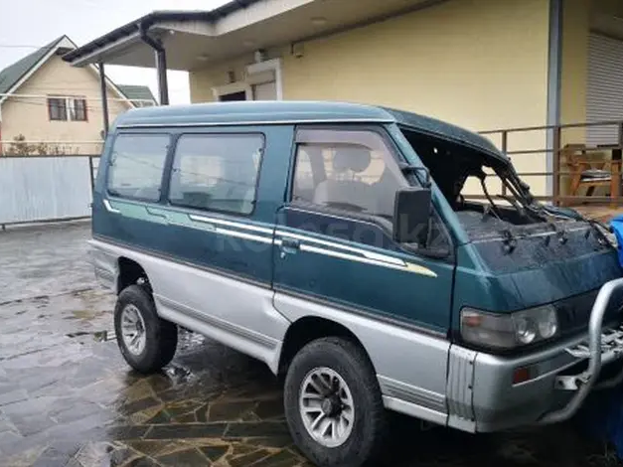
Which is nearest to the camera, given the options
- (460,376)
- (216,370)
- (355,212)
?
(460,376)

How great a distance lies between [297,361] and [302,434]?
0.44 m

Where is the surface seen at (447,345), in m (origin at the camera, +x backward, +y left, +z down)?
(-2.81, -0.66, 0.54)

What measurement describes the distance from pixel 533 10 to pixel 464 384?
693 cm

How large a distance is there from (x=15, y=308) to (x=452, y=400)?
21.7ft

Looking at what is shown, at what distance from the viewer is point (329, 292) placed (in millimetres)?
3368

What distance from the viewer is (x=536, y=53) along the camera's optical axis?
317 inches

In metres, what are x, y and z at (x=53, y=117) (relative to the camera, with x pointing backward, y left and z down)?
(-32.48, 14.04, -6.30)

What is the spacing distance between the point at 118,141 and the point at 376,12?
6001mm

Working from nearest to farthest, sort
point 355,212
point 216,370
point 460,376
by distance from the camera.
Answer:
1. point 460,376
2. point 355,212
3. point 216,370

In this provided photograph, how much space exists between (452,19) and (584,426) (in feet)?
23.3

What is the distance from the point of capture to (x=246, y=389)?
4822 millimetres

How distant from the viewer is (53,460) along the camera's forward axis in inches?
148

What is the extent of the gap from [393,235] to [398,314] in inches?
16.6

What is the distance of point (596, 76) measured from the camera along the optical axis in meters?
8.93

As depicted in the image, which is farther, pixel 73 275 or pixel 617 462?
pixel 73 275

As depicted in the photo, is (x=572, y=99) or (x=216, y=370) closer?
(x=216, y=370)

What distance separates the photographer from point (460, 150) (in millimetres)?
4086

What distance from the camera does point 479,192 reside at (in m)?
5.88

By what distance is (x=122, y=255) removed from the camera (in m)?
5.23

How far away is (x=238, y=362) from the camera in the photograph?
548 cm

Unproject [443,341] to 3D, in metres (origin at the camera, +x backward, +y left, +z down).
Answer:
(-2.84, -0.65, 0.53)

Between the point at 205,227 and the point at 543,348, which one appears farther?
the point at 205,227
